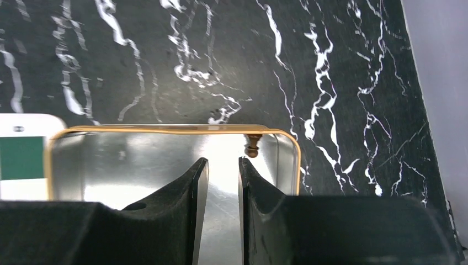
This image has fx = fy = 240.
1. From the jaws, how far left or right is the gold tin near (165, 131)? Measure in millimeters.
I'd say 40 millimeters to the left.
2. Forward distance along the gripper's pointing direction, fingertips to the gold tin near (165, 131)? Measure in millimeters.
Close to 29 millimeters.
